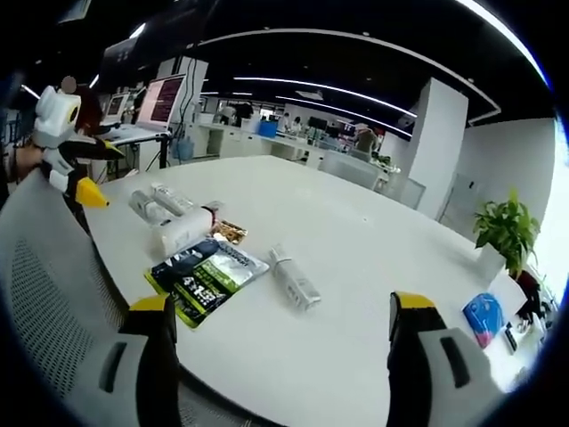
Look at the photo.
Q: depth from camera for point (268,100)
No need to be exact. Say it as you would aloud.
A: Five hundred thirteen centimetres
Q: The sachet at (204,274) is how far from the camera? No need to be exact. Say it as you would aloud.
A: Twenty-four centimetres
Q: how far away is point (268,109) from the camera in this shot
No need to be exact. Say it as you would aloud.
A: Five hundred seventeen centimetres
